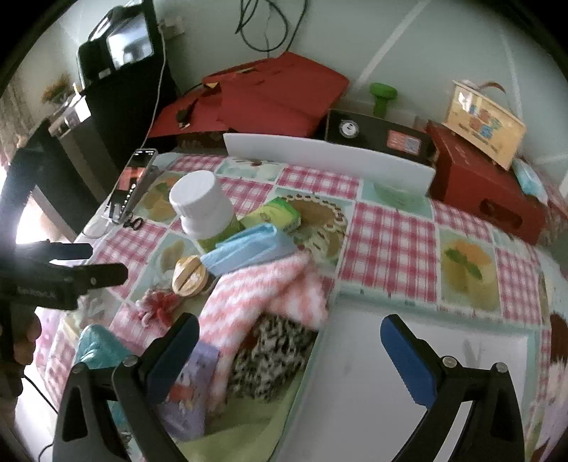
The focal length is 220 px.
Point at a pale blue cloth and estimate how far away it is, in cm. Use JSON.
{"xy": [263, 242], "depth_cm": 18.3}
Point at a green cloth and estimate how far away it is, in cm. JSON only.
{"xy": [247, 432], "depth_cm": 13.3}
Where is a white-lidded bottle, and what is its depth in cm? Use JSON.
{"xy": [198, 198], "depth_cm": 17.3}
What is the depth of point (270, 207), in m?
0.26
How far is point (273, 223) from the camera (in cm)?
25.2
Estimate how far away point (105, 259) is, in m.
0.26
